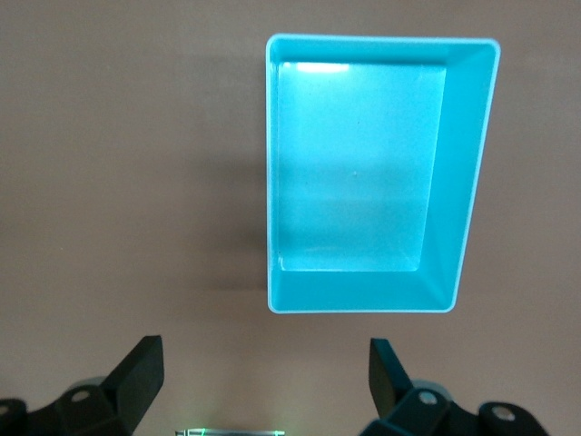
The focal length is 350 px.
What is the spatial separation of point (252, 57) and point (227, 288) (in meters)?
0.33

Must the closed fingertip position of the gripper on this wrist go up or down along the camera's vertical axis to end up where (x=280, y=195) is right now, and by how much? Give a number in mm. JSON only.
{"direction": "up", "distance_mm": 93}

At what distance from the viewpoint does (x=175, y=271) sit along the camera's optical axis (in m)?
0.53

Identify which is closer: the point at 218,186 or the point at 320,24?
the point at 320,24

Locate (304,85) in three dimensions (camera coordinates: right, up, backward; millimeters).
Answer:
(15, 174, -457)

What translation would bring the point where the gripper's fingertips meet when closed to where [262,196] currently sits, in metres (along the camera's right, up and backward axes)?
(-0.032, 0.092, -0.336)

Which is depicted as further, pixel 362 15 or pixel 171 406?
pixel 171 406

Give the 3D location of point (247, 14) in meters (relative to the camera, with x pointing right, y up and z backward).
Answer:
(-0.056, 0.253, -0.431)

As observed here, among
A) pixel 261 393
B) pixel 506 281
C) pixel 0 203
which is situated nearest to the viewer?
pixel 0 203

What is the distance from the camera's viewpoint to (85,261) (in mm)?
522

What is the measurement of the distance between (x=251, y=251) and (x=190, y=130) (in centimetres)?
19.0

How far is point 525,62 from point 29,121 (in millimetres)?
657

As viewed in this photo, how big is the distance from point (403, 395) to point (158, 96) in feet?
1.50

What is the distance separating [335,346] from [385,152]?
0.32 m

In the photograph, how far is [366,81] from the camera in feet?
1.50

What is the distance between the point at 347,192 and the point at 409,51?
0.19 metres

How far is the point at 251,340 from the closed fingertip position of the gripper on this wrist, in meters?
0.43

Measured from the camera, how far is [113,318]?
1.812 feet

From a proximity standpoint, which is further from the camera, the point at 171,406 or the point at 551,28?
the point at 171,406

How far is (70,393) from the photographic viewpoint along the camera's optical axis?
106mm

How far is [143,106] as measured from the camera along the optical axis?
0.46 meters

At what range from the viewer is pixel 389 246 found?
527 mm

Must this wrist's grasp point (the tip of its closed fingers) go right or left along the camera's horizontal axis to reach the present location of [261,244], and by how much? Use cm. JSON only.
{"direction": "left", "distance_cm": 3.5}

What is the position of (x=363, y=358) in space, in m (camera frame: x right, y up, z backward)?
(0.118, -0.232, -0.586)

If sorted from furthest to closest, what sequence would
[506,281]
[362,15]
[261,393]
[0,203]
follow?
[261,393], [506,281], [0,203], [362,15]

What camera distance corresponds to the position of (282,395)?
605 mm

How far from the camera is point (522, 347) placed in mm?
587
